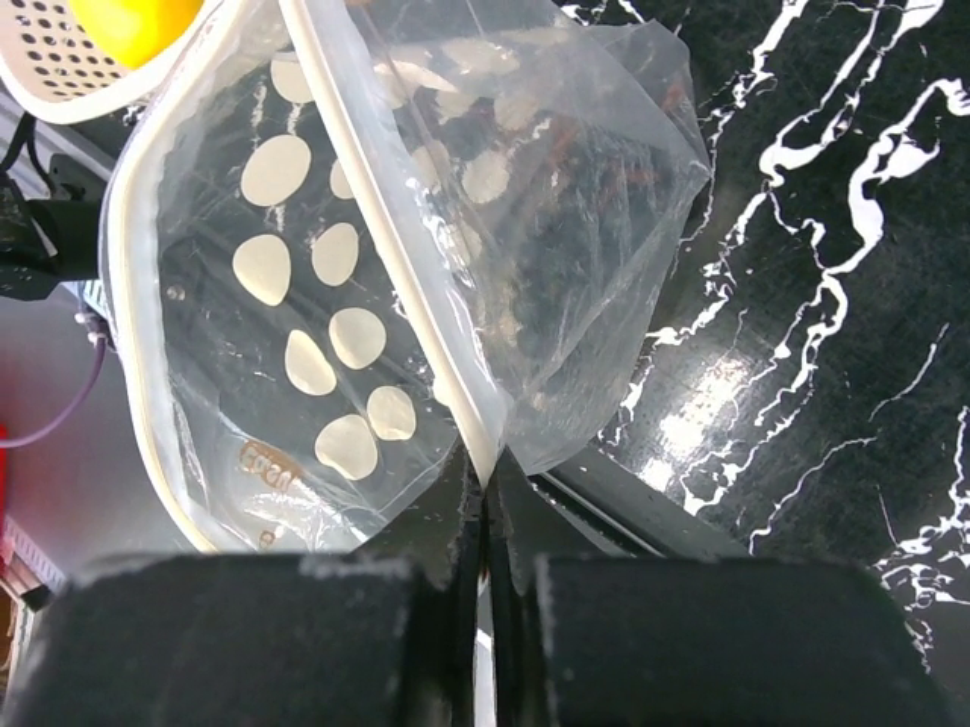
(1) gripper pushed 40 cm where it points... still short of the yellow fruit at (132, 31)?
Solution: No
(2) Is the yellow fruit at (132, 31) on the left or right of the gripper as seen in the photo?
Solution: Should be left.
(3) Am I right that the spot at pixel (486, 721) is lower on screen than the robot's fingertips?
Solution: Yes.
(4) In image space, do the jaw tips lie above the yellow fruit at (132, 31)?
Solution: No.
